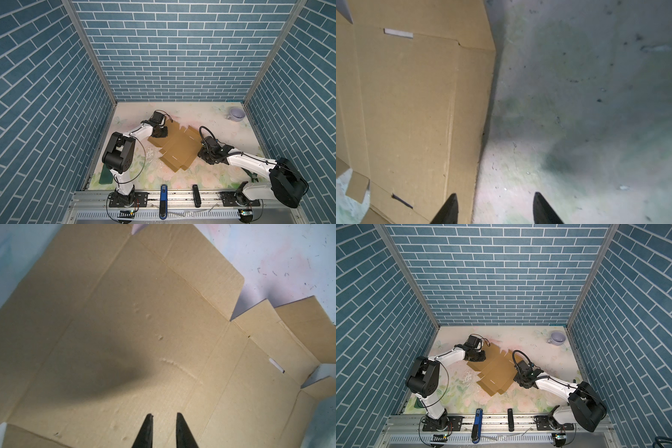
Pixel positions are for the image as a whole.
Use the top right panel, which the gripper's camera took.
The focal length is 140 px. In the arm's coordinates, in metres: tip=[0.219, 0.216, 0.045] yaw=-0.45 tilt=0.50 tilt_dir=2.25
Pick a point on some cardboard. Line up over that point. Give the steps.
Cardboard: pixel (406, 94)
Spot straight below the gripper: (509, 170)
Error right in the image ≈ -0.112 m
Error up in the image ≈ 0.055 m
Image right, in the arm's axes = (cos(yaw), sin(yaw)) = (cos(-0.45), sin(-0.45)) = (0.900, -0.435)
Image up, in the arm's axes = (-sin(yaw), cos(yaw)) = (0.435, 0.900)
Move = error right * image right + error up * image up = -0.112 * (0.900, -0.435) + 0.055 * (0.435, 0.900) = (-0.077, 0.098) m
Goal = tip + move = (0.219, 0.216) + (-0.077, 0.098) = (0.142, 0.314) m
Distance to move = sqrt((-0.077)^2 + 0.098^2) = 0.125 m
Already lined up (within 0.02 m)? 0.125 >= 0.02, so no
